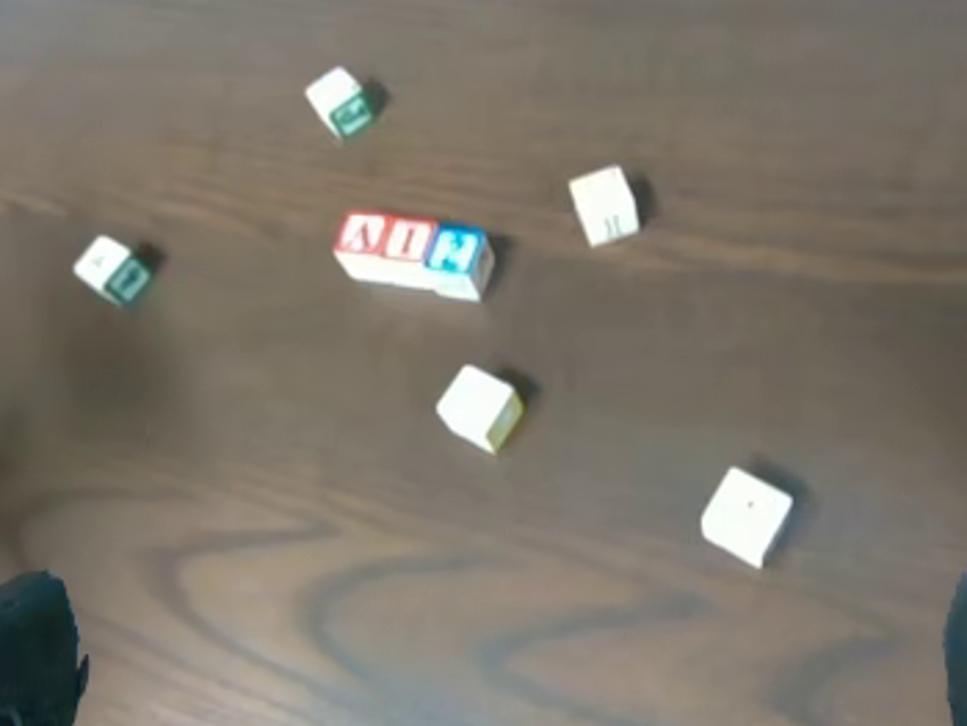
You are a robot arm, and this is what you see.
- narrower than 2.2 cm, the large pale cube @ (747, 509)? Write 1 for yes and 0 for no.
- 0
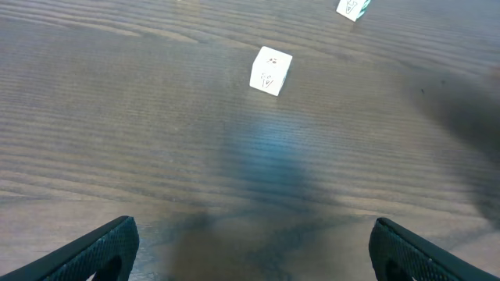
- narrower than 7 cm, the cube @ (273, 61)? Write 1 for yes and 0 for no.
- 1
